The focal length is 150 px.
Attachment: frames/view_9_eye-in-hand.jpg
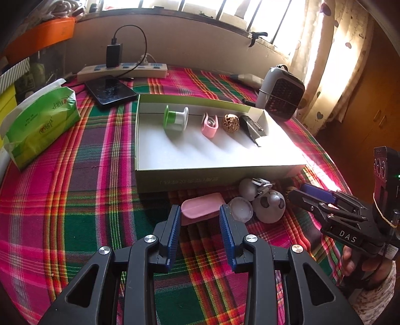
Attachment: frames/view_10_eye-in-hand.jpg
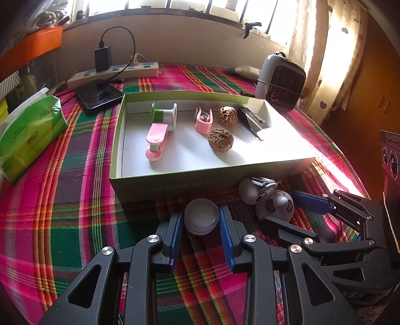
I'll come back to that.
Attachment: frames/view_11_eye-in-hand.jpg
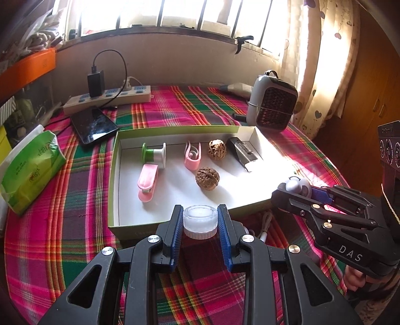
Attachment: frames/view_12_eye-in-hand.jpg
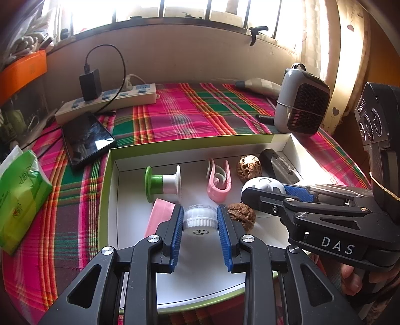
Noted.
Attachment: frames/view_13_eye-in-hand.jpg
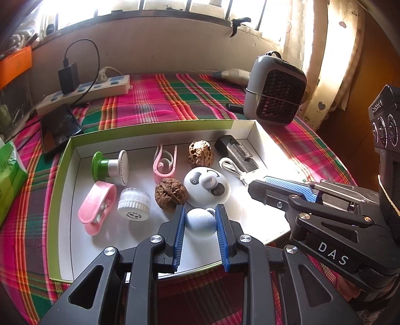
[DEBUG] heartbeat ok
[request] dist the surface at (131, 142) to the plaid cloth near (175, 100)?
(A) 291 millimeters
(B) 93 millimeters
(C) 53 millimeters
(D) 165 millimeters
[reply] (D)
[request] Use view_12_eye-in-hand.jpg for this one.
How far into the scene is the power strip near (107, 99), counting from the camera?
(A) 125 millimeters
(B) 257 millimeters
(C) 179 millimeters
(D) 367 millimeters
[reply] (B)
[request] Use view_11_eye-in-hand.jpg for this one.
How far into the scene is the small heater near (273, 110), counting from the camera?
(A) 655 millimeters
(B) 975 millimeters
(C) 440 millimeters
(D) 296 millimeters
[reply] (D)
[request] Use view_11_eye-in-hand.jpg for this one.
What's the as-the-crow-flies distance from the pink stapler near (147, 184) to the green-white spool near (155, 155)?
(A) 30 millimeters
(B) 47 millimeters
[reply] (B)
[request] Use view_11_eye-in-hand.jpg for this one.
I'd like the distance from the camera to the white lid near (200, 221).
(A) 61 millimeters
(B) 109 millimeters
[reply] (B)
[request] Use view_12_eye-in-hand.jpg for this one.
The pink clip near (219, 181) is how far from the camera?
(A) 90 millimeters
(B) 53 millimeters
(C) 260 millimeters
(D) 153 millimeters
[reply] (D)
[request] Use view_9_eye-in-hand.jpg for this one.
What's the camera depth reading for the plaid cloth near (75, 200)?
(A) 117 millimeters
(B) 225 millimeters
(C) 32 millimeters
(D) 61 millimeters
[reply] (A)
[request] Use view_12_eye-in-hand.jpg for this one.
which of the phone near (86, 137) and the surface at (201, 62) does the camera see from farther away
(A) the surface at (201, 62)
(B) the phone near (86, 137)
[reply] (A)
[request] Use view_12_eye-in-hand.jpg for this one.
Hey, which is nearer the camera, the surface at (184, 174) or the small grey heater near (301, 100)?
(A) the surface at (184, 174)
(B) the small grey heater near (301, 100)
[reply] (A)
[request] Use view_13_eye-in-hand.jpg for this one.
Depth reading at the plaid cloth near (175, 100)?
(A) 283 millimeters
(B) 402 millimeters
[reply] (A)
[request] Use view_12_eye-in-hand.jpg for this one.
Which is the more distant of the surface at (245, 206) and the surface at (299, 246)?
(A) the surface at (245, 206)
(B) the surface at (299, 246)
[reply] (A)
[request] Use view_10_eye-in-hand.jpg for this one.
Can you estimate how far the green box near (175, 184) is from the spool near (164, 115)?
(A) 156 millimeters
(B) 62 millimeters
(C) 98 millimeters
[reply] (C)
